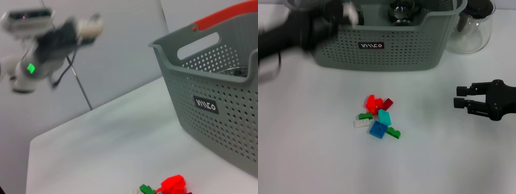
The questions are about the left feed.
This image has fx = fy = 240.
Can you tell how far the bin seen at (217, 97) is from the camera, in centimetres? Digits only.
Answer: 33.0
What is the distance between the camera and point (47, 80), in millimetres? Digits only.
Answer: 832
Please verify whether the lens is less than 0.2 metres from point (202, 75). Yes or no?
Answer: No.
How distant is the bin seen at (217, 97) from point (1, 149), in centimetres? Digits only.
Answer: 79.4
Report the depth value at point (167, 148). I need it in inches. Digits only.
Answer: 19.4
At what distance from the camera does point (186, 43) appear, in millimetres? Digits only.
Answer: 526
